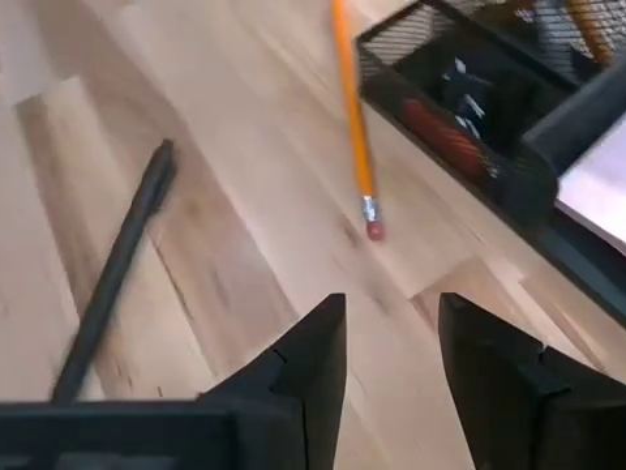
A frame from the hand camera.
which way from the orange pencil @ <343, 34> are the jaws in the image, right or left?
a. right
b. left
a
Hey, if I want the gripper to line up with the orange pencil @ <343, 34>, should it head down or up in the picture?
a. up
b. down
a
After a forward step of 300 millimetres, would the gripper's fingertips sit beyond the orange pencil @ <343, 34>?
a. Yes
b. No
a
